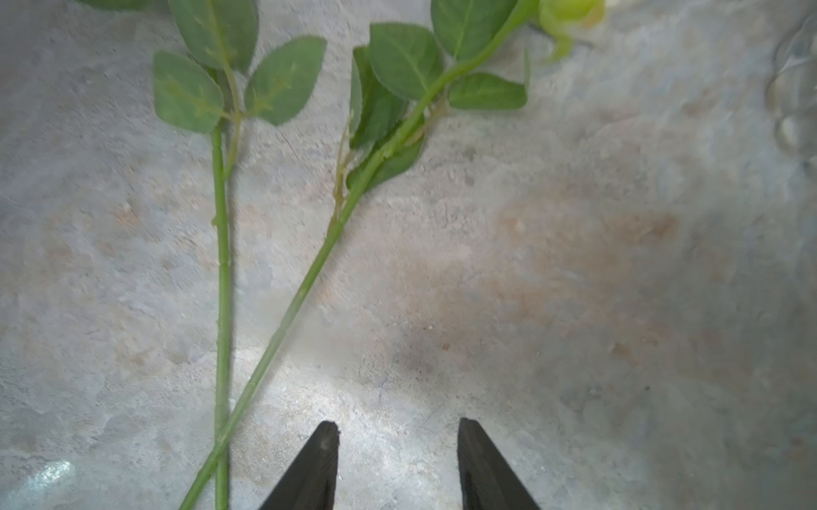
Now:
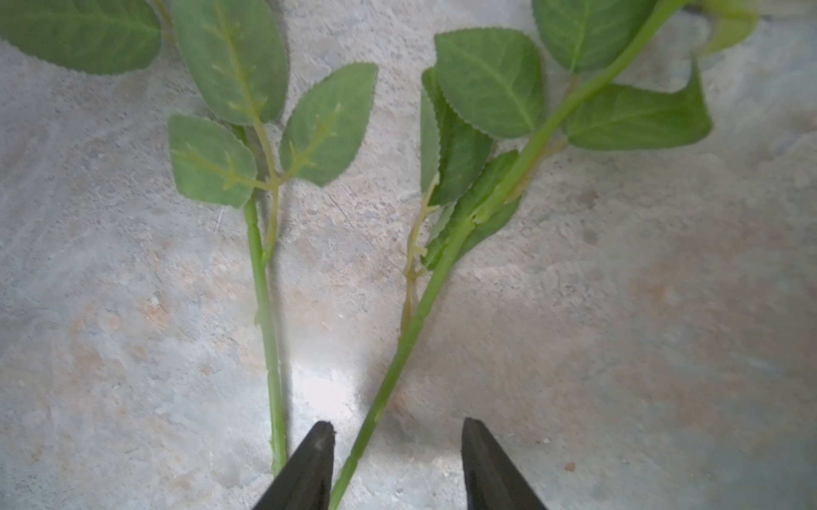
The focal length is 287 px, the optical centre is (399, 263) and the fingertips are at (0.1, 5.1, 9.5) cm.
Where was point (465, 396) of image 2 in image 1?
[374, 292]
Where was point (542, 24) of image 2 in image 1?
[436, 23]
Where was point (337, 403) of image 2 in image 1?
[275, 294]
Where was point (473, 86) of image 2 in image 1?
[391, 62]
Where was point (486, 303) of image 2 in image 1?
[394, 224]
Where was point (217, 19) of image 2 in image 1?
out of view
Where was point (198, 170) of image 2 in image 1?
[175, 98]
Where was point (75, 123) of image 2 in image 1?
[68, 52]
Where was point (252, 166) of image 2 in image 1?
[220, 100]
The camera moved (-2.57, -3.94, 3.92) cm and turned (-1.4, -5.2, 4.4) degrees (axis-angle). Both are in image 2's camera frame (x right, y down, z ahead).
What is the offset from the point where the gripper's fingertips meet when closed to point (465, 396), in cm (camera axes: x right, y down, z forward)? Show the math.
Same point in image 1: (374, 292)
Lens distortion: small
Corrected for the turn = (374, 292) rotated by (1.4, 5.2, -4.4) degrees = (402, 286)
Disparity in y = 286 - 396 = -110 px
Pixels from centre = 286 - 263 = 23 px
Depth = (focal length × move down - pixels from centre × move ahead) / disparity = (287 × (-3.94) - 23 × 3.92) / (-110) = (-1130.78 - 90.16) / (-110) = -1220.94 / (-110) = 11.1 cm
Right of the camera ≈ 2.6 cm
Down from the camera ≈ 4.8 cm
From the fingertips = (right, down, depth) - fingertips = (2.6, 4.8, 11.1) - (0.1, 5.1, 9.5) = (2.5, -0.3, 1.6) cm
Between the fingers? no
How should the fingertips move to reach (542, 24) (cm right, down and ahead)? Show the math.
Same point in image 1: (436, 23)
Lens distortion: small
Corrected for the turn = (436, 23) rotated by (1.4, 5.2, -4.4) degrees = (444, 4)
Disparity in x = 444 - 542 = -98 px
Pixels from centre = 444 - 399 = 45 px
Depth = (focal length × move right - pixels from centre × move ahead) / disparity = (287 × (-2.57) - 45 × 3.92) / (-98) = (-737.59 - 176.4) / (-98) = -913.99 / (-98) = 9.3 cm
Right of the camera ≈ 4.7 cm
Down from the camera ≈ -7.3 cm
From the fingertips = (right, down, depth) - fingertips = (4.7, -7.3, 9.3) - (0.1, 5.1, 9.5) = (4.6, -12.4, -0.2) cm
Between the fingers? no
